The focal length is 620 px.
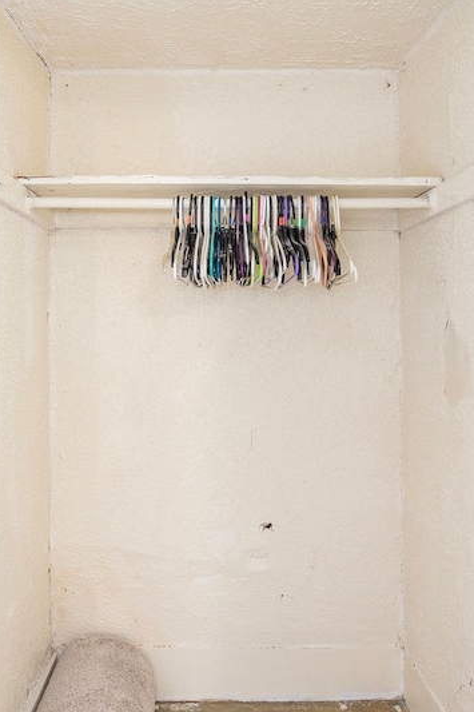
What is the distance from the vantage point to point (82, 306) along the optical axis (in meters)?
2.12

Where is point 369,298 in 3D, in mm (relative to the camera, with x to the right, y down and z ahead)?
(455, -206, 2165)

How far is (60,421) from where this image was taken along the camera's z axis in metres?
2.13

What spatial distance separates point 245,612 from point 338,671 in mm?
372

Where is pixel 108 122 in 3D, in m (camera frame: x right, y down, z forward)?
(-0.45, -0.81, 2.07)

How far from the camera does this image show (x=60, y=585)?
7.11 feet

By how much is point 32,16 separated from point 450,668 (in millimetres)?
2188

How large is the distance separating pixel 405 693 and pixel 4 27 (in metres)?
2.44

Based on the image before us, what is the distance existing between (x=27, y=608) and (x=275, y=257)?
1.30m

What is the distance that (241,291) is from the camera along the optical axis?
2.13m

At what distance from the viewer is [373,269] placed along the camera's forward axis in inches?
85.1

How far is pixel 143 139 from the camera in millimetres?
2075

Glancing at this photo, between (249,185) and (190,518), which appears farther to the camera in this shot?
(190,518)

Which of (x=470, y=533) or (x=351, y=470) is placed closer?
(x=470, y=533)

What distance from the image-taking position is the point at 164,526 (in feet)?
7.14

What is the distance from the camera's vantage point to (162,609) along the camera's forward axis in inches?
86.3

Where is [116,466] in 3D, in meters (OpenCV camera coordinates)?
(-0.42, 0.38, 2.15)

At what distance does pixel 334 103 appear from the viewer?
211cm

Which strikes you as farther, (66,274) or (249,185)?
(66,274)

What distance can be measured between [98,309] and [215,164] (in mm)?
644

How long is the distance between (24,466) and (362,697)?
139 centimetres
